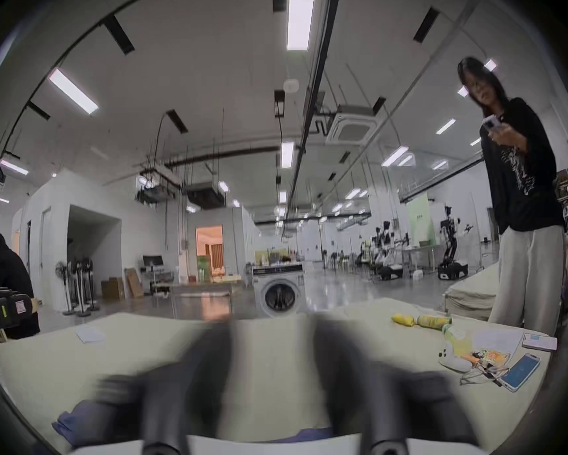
Question: How far away does the point at (379, 172) sit from the point where this was shot? Round it.
Answer: 7.0 meters

Question: Between the point at (120, 158) and the point at (427, 241), what's the distance? Round it.
Answer: 11.1 meters

Question: Identify whichever of the point at (376, 178) and the point at (343, 188) lies farther from the camera.
Answer: the point at (343, 188)

